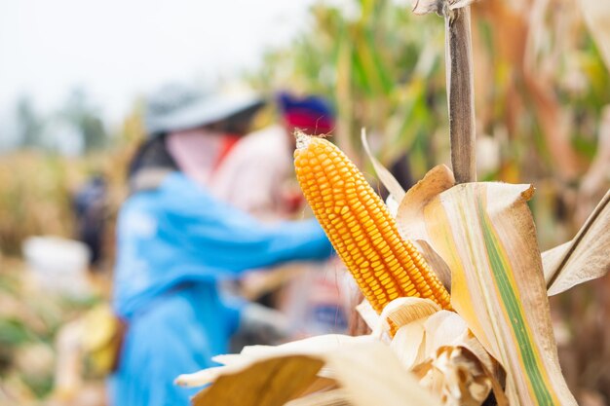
1. The corn cob — how wide is it in reality (mm)? Number only.
47
2. How wide is the dried leaf stem from the gripper's point of view (mm)? Number only.
18
